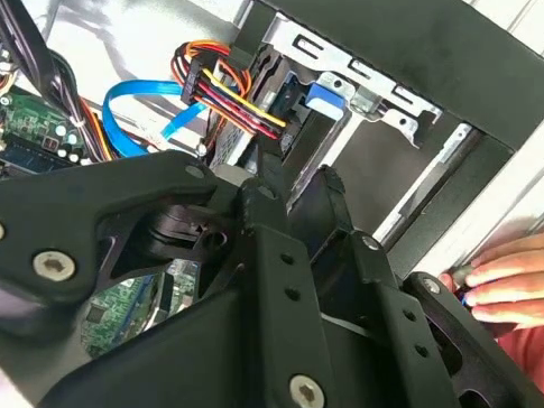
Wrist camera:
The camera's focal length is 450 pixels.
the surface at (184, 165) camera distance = 0.11 m.
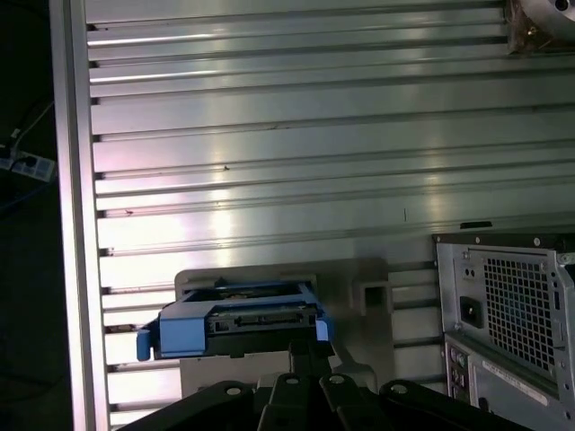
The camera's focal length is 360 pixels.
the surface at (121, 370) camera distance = 0.37 m.
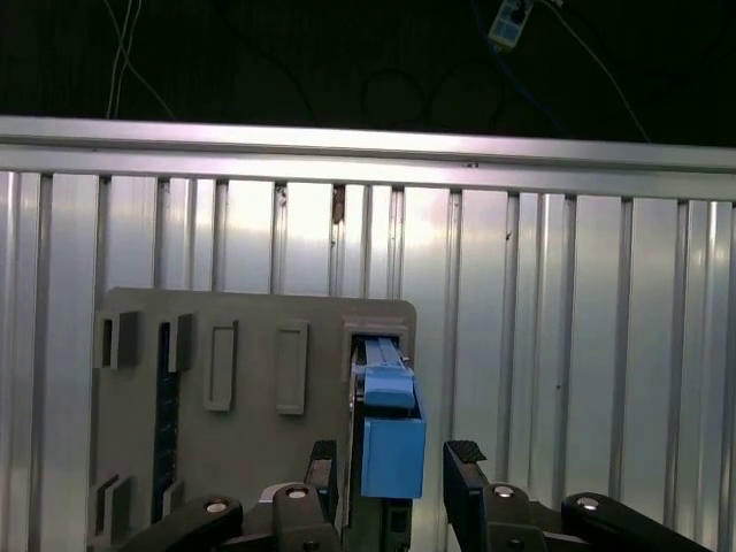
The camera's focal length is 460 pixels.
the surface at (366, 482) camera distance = 0.15 m.
